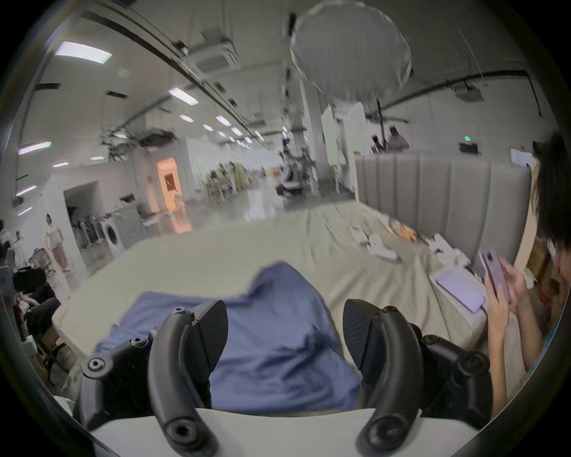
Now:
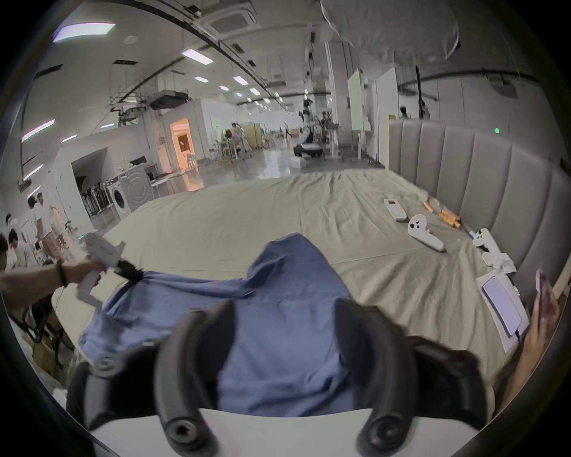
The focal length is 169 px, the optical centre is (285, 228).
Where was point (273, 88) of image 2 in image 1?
[253, 127]
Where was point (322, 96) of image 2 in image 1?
[300, 132]
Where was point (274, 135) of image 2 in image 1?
[257, 174]
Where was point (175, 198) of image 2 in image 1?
[168, 238]
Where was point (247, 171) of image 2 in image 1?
[233, 212]
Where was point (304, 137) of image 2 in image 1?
[285, 176]
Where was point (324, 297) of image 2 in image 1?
[302, 299]
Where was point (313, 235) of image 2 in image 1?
[293, 261]
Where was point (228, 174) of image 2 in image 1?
[215, 215]
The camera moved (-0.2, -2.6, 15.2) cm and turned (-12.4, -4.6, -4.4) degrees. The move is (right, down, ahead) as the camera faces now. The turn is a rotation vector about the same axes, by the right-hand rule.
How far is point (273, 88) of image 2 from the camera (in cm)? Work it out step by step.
Match in image 1: (253, 127)
Lens distortion: too large to triangulate
Estimated depth ≈ 559.8 cm
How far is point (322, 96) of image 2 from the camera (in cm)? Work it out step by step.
Match in image 1: (300, 132)
Lens distortion: too large to triangulate
Estimated depth ≈ 540.9 cm
